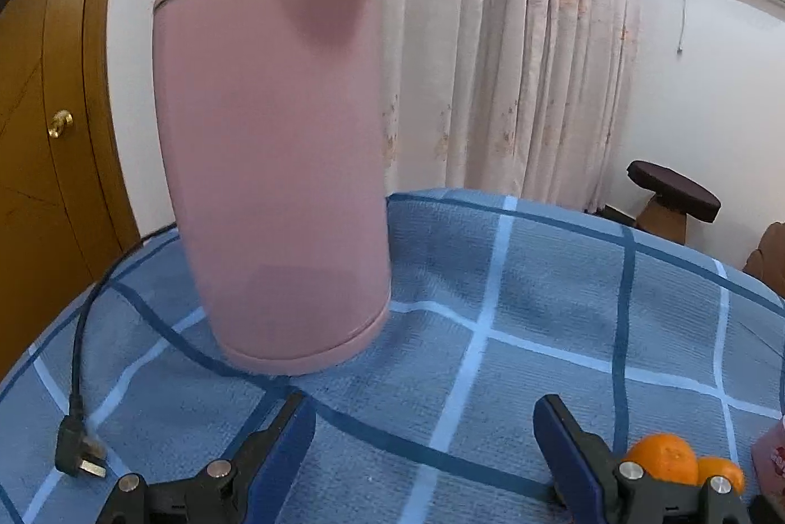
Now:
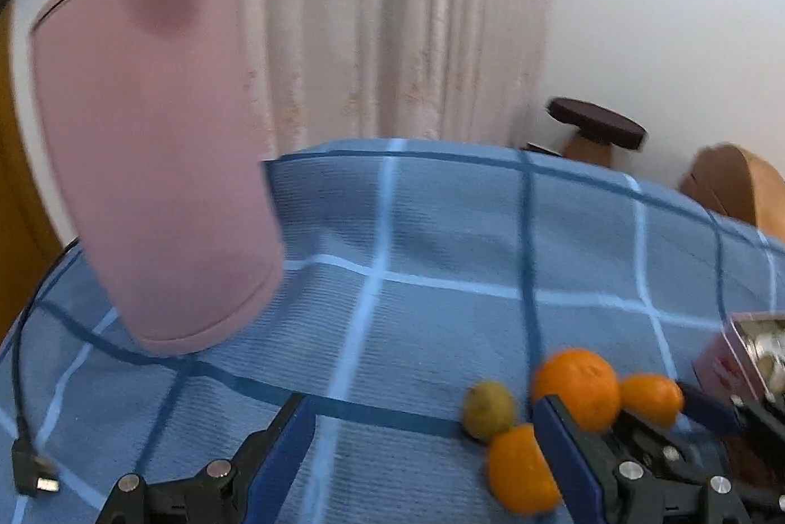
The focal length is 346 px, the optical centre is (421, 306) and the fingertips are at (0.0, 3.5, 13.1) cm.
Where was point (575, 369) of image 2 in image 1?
[664, 451]
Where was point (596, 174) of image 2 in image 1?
[688, 257]
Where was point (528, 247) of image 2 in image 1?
[624, 323]
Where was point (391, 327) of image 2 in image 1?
[492, 386]
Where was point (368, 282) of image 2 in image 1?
[473, 337]
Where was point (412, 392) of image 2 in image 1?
[508, 452]
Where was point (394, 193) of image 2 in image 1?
[506, 252]
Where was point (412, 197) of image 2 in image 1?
[523, 260]
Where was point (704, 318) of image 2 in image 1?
[767, 406]
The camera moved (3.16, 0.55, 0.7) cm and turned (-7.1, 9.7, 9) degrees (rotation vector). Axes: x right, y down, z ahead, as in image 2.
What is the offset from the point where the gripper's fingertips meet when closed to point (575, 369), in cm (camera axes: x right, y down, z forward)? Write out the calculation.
Match in image 1: (664, 451)
Lens distortion: too large to triangulate
Estimated depth ≈ 15.1 cm
Right of the camera ≈ 7.3 cm
Down from the camera ≈ 3.0 cm
Offset = (right, down, depth) - fingertips = (7.3, 3.0, 15.1) - (0.0, 3.5, 13.1) = (7.3, -0.5, 2.0) cm
Between the fingers? no
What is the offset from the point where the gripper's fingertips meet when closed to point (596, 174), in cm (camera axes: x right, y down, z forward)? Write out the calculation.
Match in image 1: (688, 257)
Lens distortion: too large to triangulate
Estimated depth ≈ 25.1 cm
Right of the camera ≈ 14.8 cm
Down from the camera ≈ -11.1 cm
Offset = (right, down, depth) - fingertips = (14.8, -11.1, 25.1) - (0.0, 3.5, 13.1) = (14.8, -14.6, 12.0) cm
Between the fingers? no
